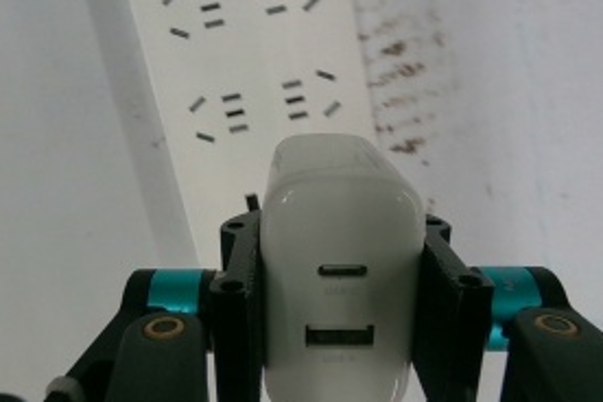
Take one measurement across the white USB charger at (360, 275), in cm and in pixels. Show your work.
Actual size ≈ 2.9 cm
Edge pixels: (267, 275), (416, 275)
Size in the image = 416 − 267 = 149 px
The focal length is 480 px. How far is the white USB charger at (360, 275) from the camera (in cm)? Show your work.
Depth = focal length × actual size ÷ size in the image = 480 × 2.9 ÷ 149 = 9.3 cm
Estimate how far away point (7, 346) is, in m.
0.242
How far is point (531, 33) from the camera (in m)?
0.219
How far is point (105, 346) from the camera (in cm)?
7.5
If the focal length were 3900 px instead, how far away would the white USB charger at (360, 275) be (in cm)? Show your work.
Depth = focal length × actual size ÷ size in the image = 3900 × 2.9 ÷ 149 = 75.9 cm
